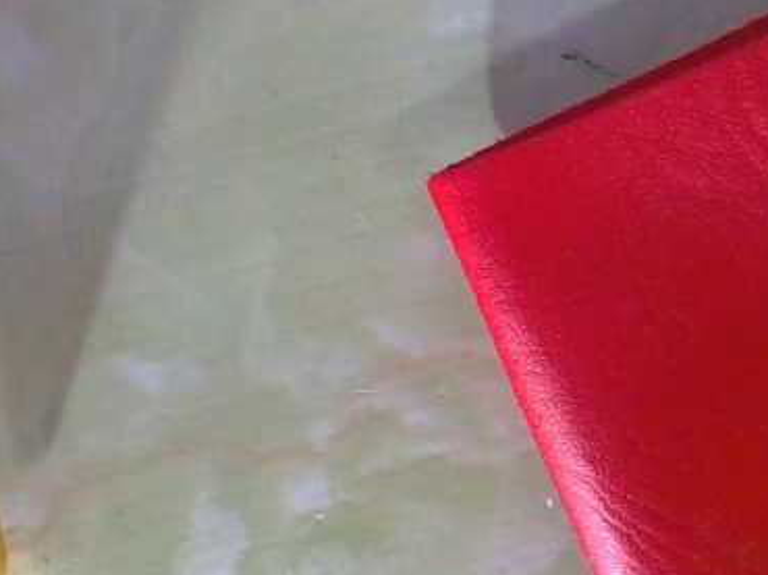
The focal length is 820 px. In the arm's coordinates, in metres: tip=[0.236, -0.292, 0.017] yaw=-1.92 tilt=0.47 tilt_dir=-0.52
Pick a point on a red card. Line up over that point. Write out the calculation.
Red card: pixel (764, 268)
Where the gripper would land: (400, 464)
Gap right in the image ≈ 0.037 m
Gap up in the image ≈ 0.026 m
Image right, in the arm's axes = (cos(yaw), sin(yaw)) = (cos(-1.92), sin(-1.92)) = (-0.342, -0.940)
Image up, in the arm's axes = (-sin(yaw), cos(yaw)) = (0.940, -0.342)
Move = gap right × image right + gap up × image up = 0.037 × (-0.342, -0.940) + 0.026 × (0.940, -0.342) = (0.012, -0.044) m
New position = tip + move = (0.236, -0.292) + (0.012, -0.044) = (0.248, -0.336) m
Distance to move = √(0.012² + (-0.044)²) = 0.046 m
Lined up to begin with (within 0.02 m)? 0.046 ≥ 0.02, so no
